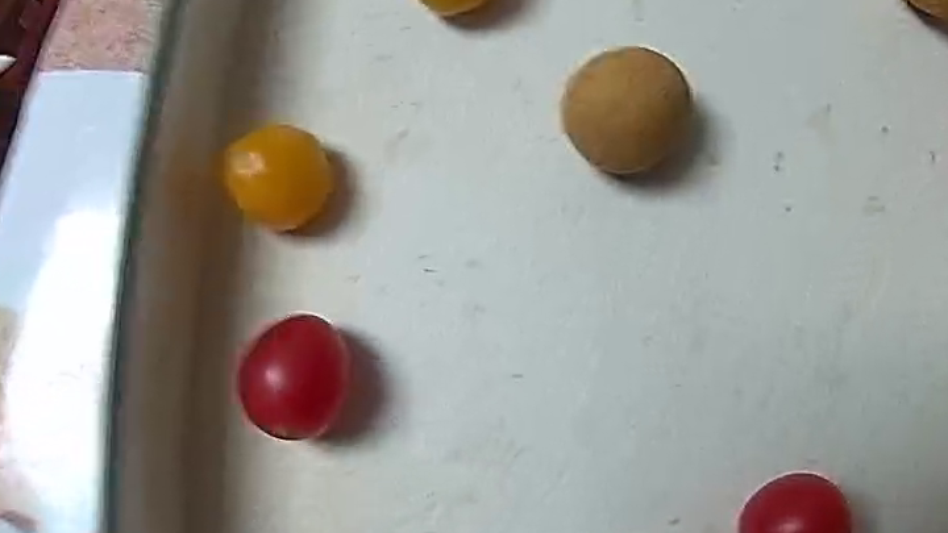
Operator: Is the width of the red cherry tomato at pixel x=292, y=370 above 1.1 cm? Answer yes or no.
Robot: Yes
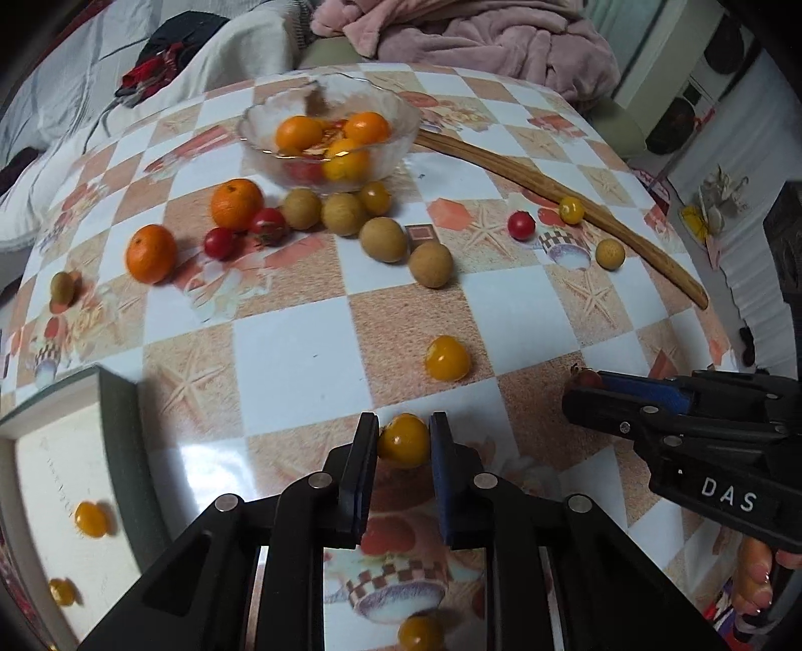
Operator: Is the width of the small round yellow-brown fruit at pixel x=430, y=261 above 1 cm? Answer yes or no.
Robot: Yes
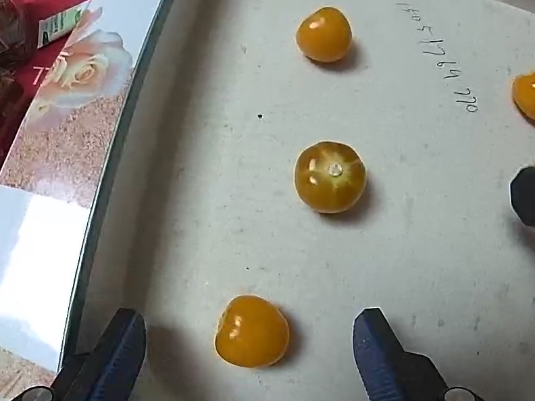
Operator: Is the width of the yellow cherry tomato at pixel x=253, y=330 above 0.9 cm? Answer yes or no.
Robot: Yes
